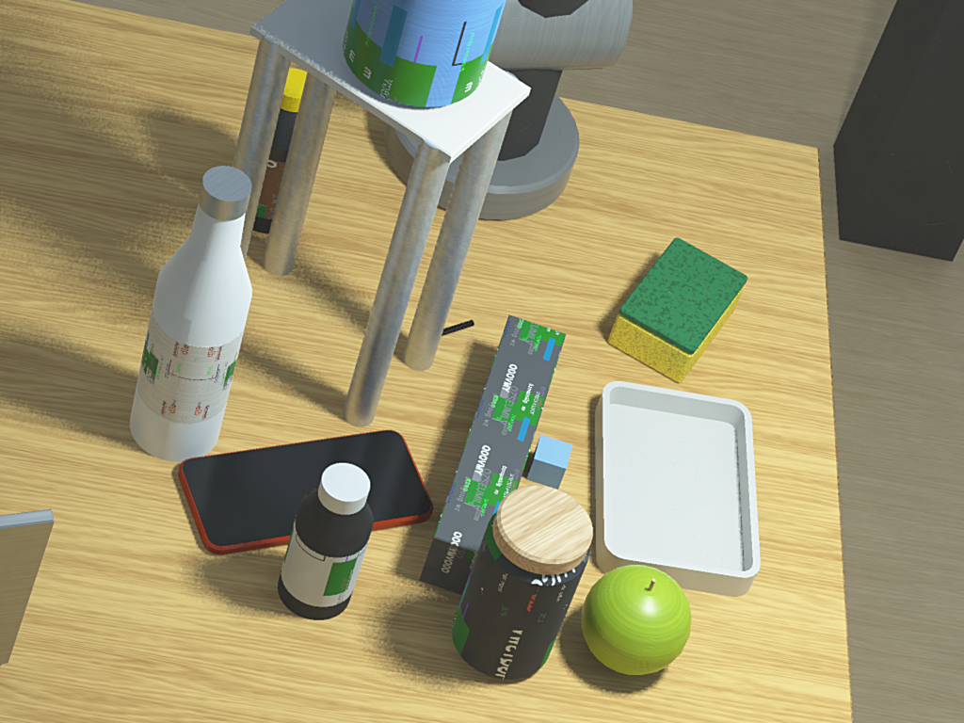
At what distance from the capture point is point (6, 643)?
163.2cm

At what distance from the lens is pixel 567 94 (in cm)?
339.2

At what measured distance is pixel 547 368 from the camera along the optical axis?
1.87m

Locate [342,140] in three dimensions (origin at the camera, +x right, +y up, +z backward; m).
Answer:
(-0.104, 0.164, -2.039)

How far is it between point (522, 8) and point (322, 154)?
219mm

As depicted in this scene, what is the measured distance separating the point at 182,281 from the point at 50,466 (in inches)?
6.79

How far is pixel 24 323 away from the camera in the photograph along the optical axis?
6.077ft

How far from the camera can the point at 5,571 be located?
1.54m

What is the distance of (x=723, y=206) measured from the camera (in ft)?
6.84

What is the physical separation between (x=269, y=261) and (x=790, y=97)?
65.76 inches

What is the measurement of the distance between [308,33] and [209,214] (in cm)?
13.8

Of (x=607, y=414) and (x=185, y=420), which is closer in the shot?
(x=185, y=420)

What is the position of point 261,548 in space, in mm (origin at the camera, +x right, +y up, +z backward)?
(-142, -121, -1768)

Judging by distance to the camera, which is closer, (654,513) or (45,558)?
(45,558)

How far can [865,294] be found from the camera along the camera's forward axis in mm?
3273

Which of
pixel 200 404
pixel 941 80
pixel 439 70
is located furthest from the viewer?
pixel 941 80

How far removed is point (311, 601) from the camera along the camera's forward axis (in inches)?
68.00
